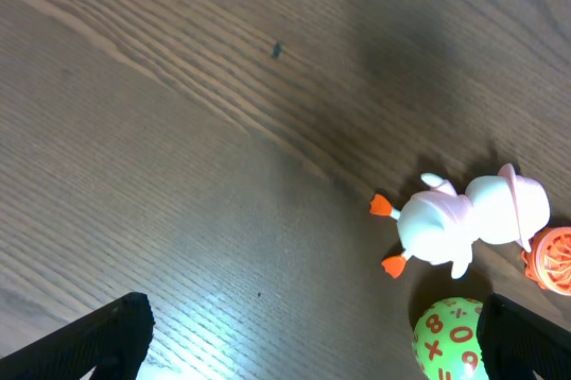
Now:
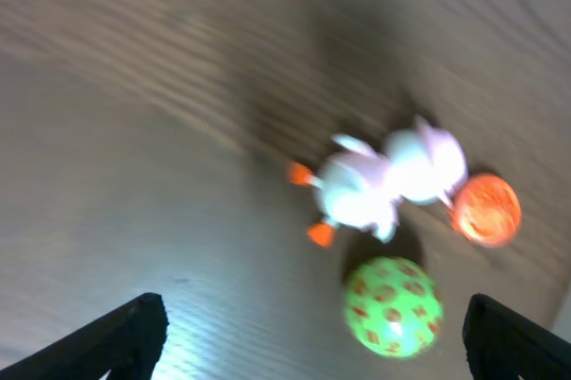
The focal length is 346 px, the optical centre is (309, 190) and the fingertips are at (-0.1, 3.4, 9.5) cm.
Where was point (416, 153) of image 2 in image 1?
[502, 200]
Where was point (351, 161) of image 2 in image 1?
[438, 201]
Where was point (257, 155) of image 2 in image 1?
[339, 183]
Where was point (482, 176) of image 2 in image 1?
[564, 228]
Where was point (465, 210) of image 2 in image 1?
[543, 259]
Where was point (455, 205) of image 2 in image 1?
[534, 253]
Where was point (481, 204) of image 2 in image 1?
[561, 255]
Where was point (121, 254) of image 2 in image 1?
[206, 261]
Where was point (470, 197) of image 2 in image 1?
[550, 247]
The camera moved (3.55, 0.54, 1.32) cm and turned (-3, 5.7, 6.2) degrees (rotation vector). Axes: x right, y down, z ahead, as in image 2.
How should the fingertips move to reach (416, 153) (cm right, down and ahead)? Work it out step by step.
Match in image 1: (502, 200)
Lens distortion: small
With the camera's turn undone = (502, 200) rotated by (3, -5.7, -6.2) degrees = (458, 164)
Parallax in x = 458 - 416 = 42 px
Pixels from centre = 458 - 309 = 149 px
Depth = (focal length · move right - pixels from centre · move ahead) / parallax = (346 · 3.55 - 149 · 1.32) / 42 = (1228.3 - 196.68) / 42 = 1031.62 / 42 = 24.6 cm
Right of the camera = (x - centre x) · depth / focal length = (416 - 309) · 24.6 / 346 = 7.6 cm
Down from the camera = (y - centre y) · depth / focal length = (153 - 190) · 24.6 / 346 = -2.6 cm
From the fingertips = (right, down, depth) - fingertips = (7.6, -2.6, 24.6) - (-0.1, 3.4, 9.5) = (7.7, -6.0, 15.1) cm
Between the fingers? no
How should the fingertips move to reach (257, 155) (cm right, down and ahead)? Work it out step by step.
Match in image 1: (339, 183)
Lens distortion: small
With the camera's turn undone = (339, 183) rotated by (3, -5.7, -6.2) degrees = (303, 164)
Parallax in x = 303 - 257 = 46 px
Pixels from centre = 303 - 309 = -6 px
Depth = (focal length · move right - pixels from centre · move ahead) / parallax = (346 · 3.55 - (-6) · 1.32) / 46 = (1228.3 - (-7.92)) / 46 = 1236.22 / 46 = 26.9 cm
Right of the camera = (x - centre x) · depth / focal length = (257 - 309) · 26.9 / 346 = -4.0 cm
Down from the camera = (y - centre y) · depth / focal length = (155 - 190) · 26.9 / 346 = -2.7 cm
From the fingertips = (right, down, depth) - fingertips = (-4.0, -2.7, 26.9) - (-0.1, 3.4, 9.5) = (-3.9, -6.1, 17.4) cm
Between the fingers? no
